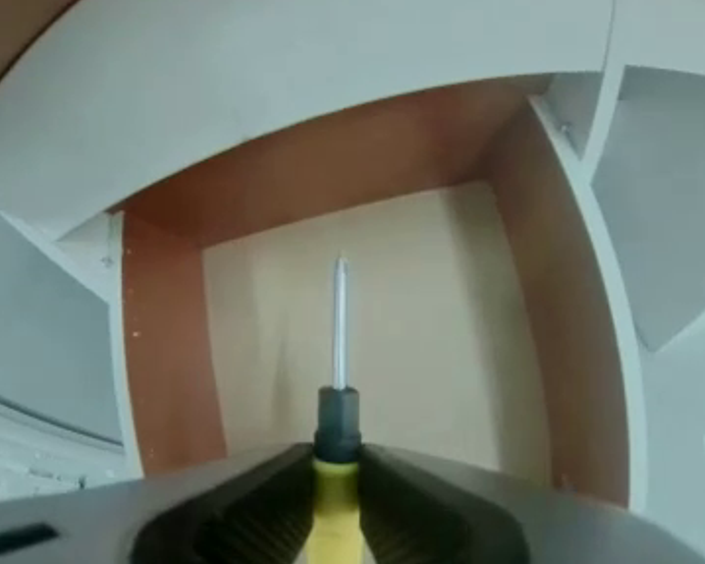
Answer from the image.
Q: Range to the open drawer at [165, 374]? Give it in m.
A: About 0.188m
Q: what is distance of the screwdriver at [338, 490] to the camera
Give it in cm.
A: About 9.9cm
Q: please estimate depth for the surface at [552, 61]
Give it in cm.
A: About 9.3cm
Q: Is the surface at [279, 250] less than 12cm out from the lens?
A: No
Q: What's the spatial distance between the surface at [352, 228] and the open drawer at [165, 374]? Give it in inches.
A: About 7.2in
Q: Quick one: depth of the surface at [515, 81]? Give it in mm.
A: About 136mm
